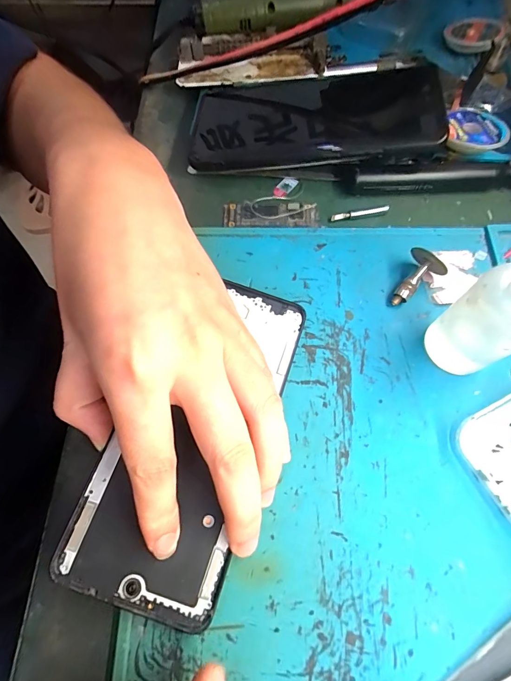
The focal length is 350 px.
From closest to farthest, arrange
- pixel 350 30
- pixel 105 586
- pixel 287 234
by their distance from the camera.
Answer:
pixel 105 586 → pixel 287 234 → pixel 350 30

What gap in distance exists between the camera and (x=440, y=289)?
0.212 metres

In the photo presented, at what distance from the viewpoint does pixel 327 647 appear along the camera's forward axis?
15.3cm

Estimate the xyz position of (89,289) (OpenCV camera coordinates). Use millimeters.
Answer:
(-63, -19, 135)

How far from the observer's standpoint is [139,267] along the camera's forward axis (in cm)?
13.9

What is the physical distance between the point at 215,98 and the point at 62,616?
1.121ft

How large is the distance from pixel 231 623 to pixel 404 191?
10.49 inches

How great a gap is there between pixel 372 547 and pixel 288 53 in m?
0.344

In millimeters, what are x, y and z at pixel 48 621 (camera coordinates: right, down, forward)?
(-93, 126, 159)

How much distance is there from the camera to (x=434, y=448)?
0.182 m

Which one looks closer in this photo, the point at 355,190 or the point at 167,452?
the point at 167,452

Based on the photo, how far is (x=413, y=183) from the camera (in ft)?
0.765

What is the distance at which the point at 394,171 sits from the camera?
0.231 metres

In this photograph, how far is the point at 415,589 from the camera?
16.0cm

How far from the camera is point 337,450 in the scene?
0.182 meters

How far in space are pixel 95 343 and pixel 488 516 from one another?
0.635 feet

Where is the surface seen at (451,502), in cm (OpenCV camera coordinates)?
(9.6, 7.9, 17.2)

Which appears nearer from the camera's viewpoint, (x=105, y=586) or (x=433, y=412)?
(x=105, y=586)

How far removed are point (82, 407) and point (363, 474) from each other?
0.140 metres

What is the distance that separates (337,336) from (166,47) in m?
0.275

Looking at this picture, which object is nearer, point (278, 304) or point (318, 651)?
point (318, 651)

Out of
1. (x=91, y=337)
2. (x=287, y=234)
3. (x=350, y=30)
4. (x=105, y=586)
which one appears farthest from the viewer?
(x=350, y=30)

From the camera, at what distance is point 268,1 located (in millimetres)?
256
